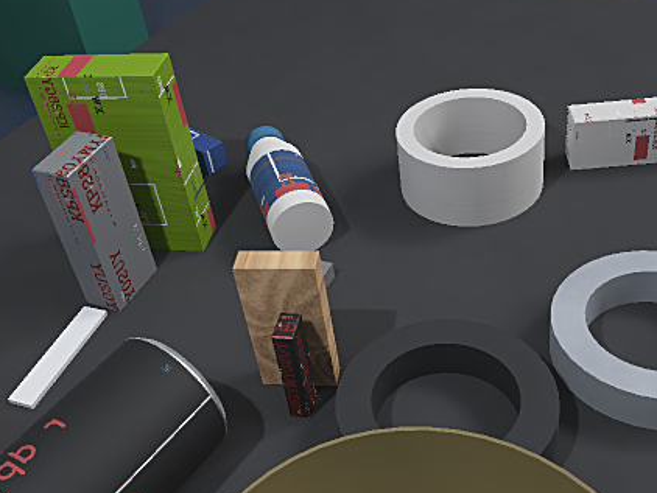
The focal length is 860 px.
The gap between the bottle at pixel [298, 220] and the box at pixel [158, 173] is 1.3 in.
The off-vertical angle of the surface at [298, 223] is 0°.
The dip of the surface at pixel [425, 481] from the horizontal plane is 71°.
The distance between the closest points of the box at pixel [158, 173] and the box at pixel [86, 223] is 0.6 in.
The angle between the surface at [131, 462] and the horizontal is 55°.
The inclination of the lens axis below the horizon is 39°.
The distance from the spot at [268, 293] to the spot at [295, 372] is 1.7 in.
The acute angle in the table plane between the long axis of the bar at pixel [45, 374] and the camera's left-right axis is 68°.
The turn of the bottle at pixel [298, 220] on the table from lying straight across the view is 73°.
